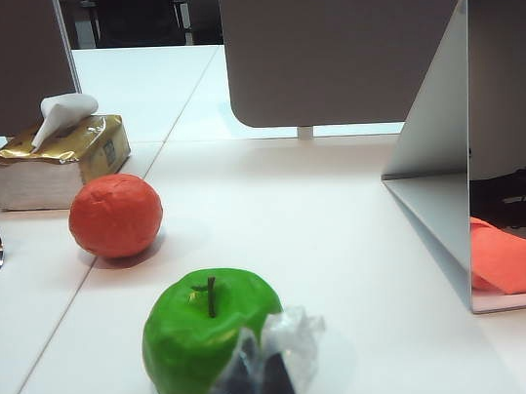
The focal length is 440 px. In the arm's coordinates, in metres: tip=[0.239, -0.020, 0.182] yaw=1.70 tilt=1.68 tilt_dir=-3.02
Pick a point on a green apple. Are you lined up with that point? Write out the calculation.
Green apple: at (202, 336)
Going straight down, the gripper lands: below the image
Error right in the image ≈ -0.046 m
Error up in the image ≈ 0.102 m
Image right, in the arm's axes = (cos(yaw), sin(yaw)) = (cos(1.70), sin(1.70)) = (-0.129, 0.992)
Image up, in the arm's axes = (-sin(yaw), cos(yaw)) = (-0.992, -0.129)
Move = error right · image right + error up · image up = -0.046 · (-0.129, 0.992) + 0.102 · (-0.992, -0.129) = (-0.095, -0.059) m
New position = tip + move = (0.239, -0.020) + (-0.095, -0.059) = (0.144, -0.079) m
Length of the move = √((-0.095)² + (-0.059)²) = 0.112 m
Lined up (within 0.02 m)? 0.112 ≥ 0.02, so no
